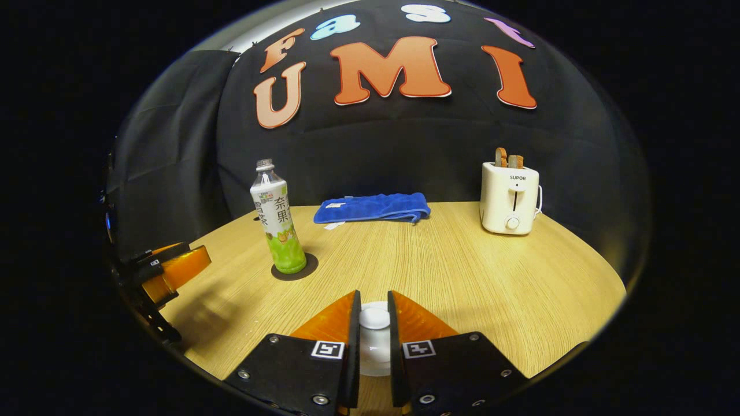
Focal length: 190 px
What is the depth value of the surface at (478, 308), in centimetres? 16.7
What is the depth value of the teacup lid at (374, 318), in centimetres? 10.5
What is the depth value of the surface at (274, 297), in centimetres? 22.6
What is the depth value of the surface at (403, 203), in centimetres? 53.9
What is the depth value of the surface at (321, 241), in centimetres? 40.5
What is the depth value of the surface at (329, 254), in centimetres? 34.6
